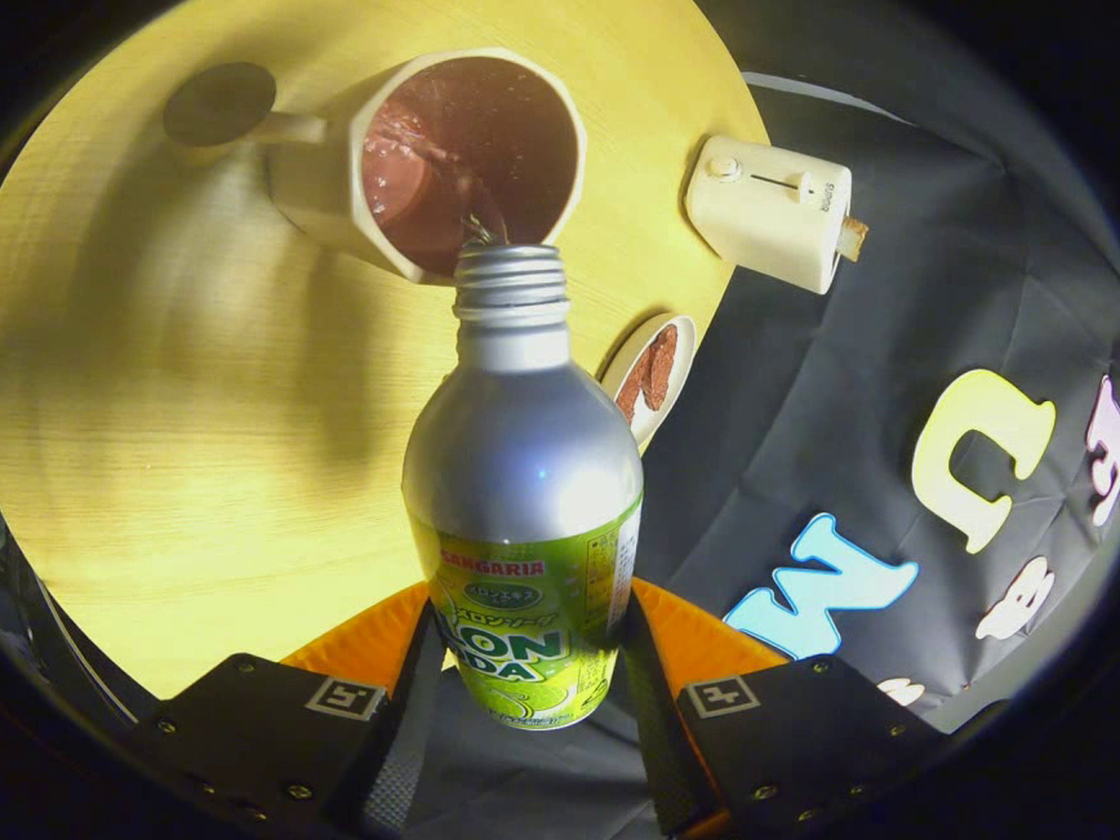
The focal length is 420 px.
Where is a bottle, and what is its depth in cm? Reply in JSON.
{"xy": [520, 460], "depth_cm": 8.6}
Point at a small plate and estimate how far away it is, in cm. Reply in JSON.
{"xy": [647, 417], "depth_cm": 55.6}
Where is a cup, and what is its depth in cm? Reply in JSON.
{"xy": [389, 143], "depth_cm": 16.3}
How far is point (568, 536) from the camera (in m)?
0.088
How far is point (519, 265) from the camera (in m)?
0.086
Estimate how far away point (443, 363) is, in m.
0.292
